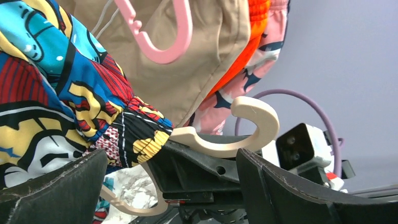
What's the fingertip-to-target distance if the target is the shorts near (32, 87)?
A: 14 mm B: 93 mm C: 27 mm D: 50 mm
B: 93 mm
